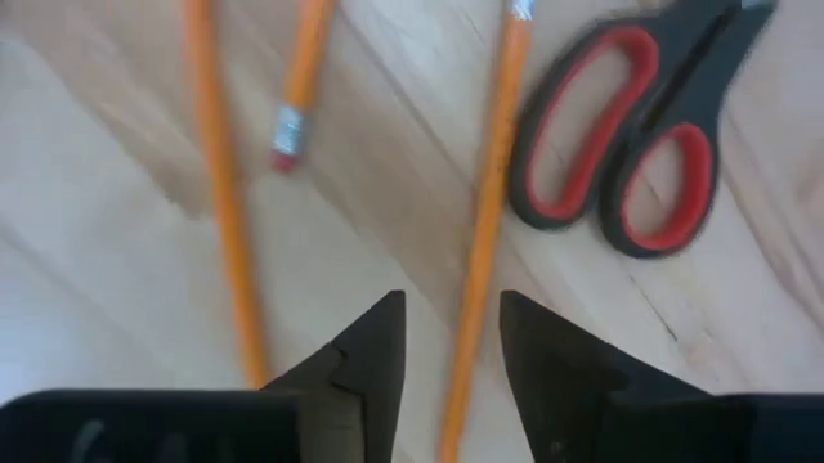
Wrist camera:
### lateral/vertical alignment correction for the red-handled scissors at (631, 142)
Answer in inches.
right: 2.4 inches / up: 1.4 inches

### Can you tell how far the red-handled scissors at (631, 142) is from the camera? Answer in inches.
5.4 inches

